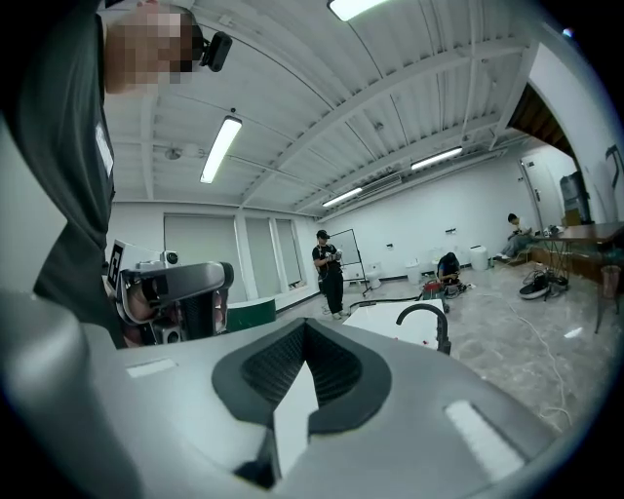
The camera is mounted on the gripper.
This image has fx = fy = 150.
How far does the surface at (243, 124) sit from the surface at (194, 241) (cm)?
256.1 cm

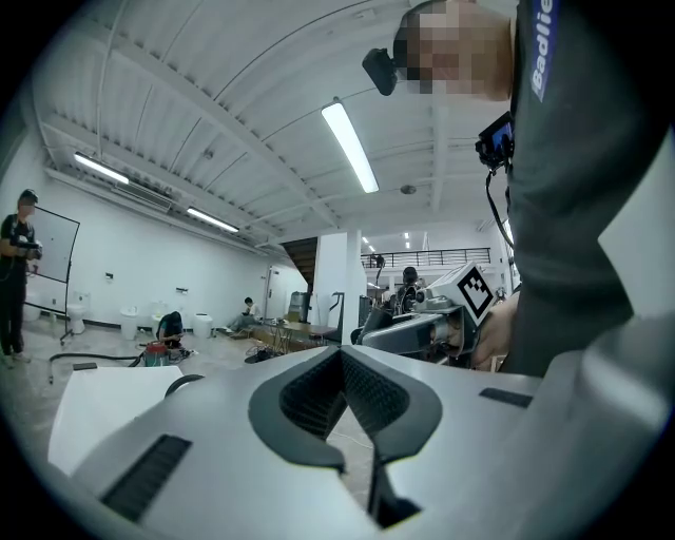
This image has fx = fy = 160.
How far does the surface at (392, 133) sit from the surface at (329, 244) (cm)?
279.8 cm

